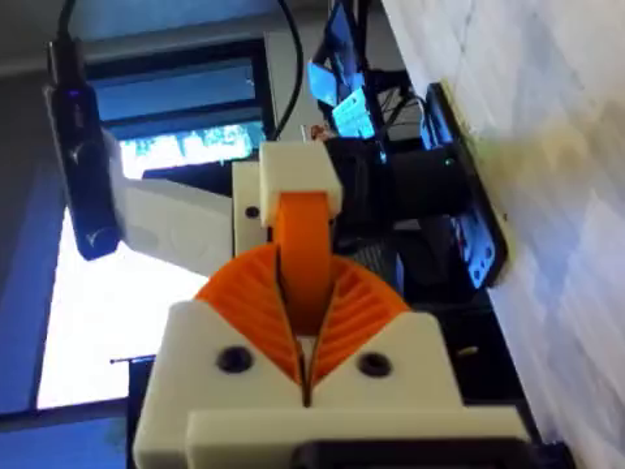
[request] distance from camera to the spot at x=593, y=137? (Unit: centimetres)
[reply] Roughly 25.4 cm from the viewpoint.
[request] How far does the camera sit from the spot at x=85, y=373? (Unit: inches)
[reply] That's 77.3 in.
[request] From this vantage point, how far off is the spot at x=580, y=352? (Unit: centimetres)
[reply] Depth: 29.9 cm.
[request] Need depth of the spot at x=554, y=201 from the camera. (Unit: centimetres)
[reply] Somewhere near 30.2 cm.
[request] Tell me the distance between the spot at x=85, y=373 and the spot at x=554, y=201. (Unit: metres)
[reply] My estimate is 2.079 m.
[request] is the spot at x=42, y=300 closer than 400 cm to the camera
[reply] Yes.
